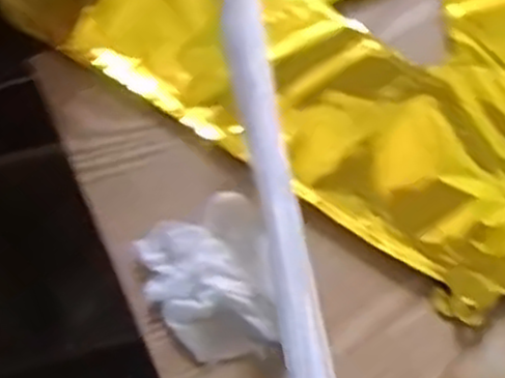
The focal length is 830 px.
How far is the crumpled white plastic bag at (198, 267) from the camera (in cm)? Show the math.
Edges: (224, 191), (260, 359)
Real size ≈ 8.3 cm
Size in pixels = √((260 - 224)² + (359 - 191)²) = 172 px
Depth = focal length · real size / size in pixels = 830 · 8.3 / 172 = 40.1 cm
